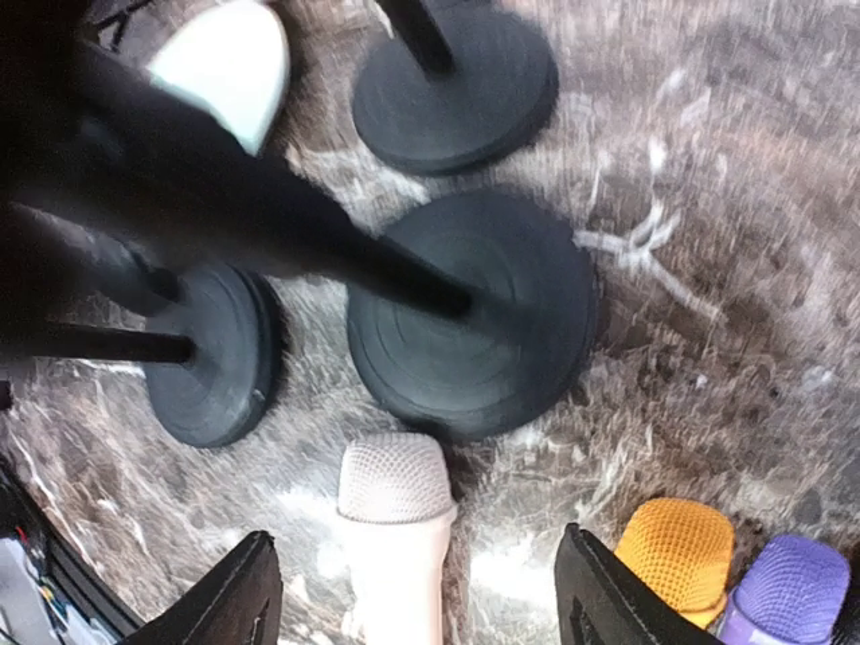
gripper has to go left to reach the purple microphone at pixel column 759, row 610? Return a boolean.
false
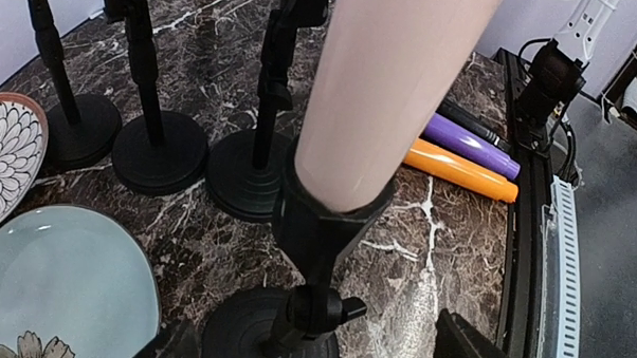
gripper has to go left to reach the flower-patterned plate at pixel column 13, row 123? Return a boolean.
true
